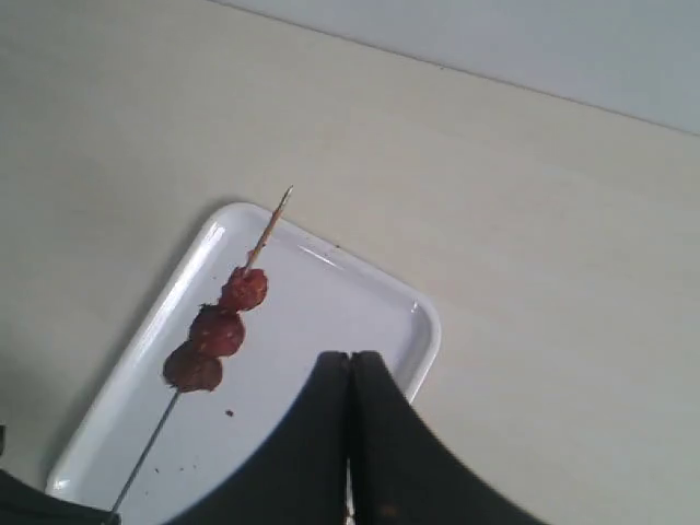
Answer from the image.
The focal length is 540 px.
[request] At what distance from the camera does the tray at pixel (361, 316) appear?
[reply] Looks like 0.368 meters.
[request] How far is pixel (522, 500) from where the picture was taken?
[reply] About 0.316 meters from the camera.
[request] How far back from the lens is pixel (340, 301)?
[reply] It's about 0.375 meters away.
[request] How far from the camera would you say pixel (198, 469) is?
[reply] It's about 0.368 meters away.
